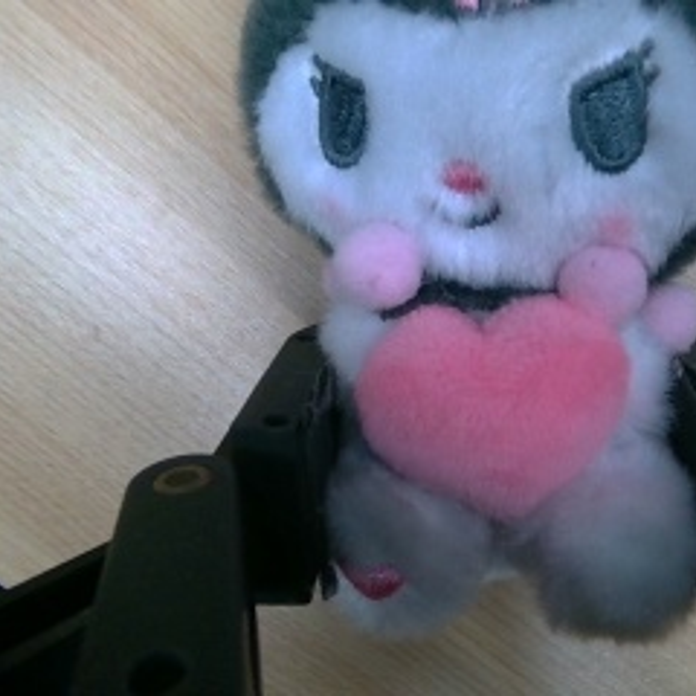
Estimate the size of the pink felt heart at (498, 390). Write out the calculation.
Actual size ≈ 2.4 cm
Edge pixels: (382, 336), (606, 440)
Size in pixels = sqrt((606 - 382)^2 + (440 - 336)^2) = 247 px
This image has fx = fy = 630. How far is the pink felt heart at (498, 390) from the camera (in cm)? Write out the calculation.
Distance = focal length * actual size / size in pixels = 630 * 2.4 / 247 = 6.1 cm
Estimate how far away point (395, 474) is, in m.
0.066
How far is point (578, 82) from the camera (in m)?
0.056
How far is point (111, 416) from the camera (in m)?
0.122
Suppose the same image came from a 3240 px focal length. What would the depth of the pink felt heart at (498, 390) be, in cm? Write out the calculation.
Distance = focal length * actual size / size in pixels = 3240 * 2.4 / 247 = 31.5 cm
